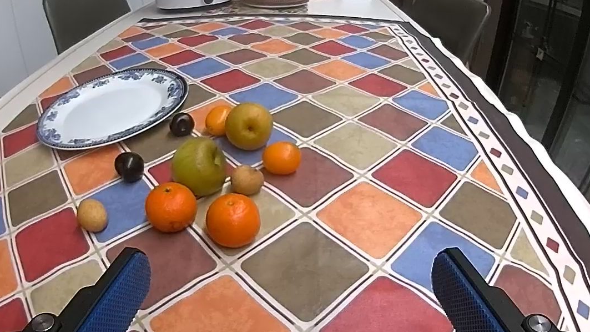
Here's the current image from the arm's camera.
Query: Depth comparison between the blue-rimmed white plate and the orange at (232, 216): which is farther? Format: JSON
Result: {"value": "blue-rimmed white plate"}
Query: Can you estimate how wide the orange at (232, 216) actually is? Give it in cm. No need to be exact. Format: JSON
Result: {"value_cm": 4}
